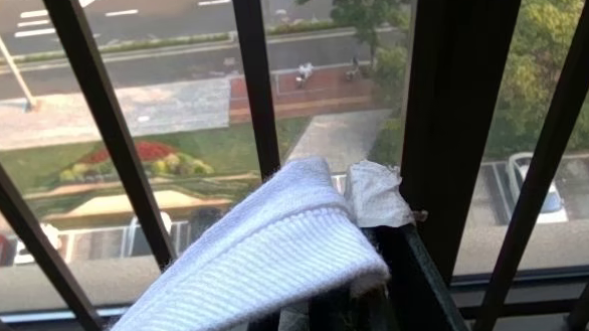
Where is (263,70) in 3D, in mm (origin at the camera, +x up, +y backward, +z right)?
(74, -518, -24)

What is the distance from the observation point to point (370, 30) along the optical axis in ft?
1.821

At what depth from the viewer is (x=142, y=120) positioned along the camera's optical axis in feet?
2.065

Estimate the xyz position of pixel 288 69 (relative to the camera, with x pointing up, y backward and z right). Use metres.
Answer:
(0.084, -0.583, -0.005)

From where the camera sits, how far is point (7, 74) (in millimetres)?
570

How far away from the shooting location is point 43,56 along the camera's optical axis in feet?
1.821

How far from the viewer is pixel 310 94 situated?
2.017 ft

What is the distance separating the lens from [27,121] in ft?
2.036

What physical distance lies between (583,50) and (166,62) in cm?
33.7

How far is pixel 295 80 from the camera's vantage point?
597 millimetres

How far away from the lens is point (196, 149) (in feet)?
2.202

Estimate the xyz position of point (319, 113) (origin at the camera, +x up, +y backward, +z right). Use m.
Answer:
(0.050, -0.639, 0.024)

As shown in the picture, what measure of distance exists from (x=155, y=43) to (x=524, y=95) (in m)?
0.338

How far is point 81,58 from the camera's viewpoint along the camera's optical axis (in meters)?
0.489
